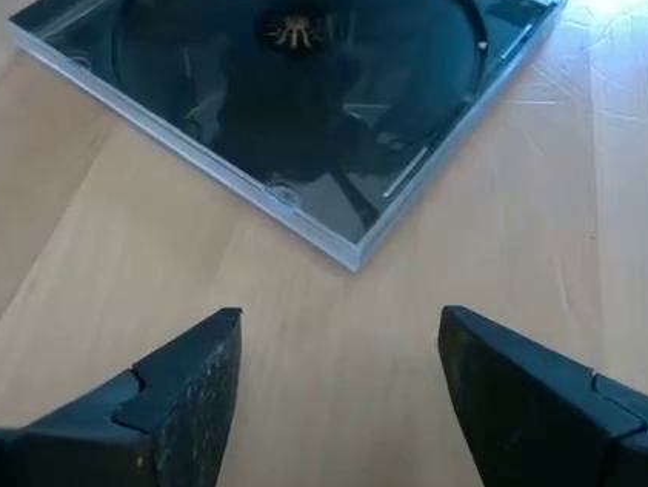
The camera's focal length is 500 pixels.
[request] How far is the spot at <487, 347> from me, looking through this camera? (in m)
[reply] 0.084 meters, roughly.
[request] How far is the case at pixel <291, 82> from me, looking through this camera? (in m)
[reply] 0.158 meters, roughly.
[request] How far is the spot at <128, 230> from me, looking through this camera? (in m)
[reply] 0.130 meters, roughly.
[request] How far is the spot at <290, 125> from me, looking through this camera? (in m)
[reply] 0.149 meters, roughly.
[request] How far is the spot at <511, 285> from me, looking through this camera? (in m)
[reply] 0.130 meters, roughly.
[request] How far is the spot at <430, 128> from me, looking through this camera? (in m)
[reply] 0.152 meters, roughly.
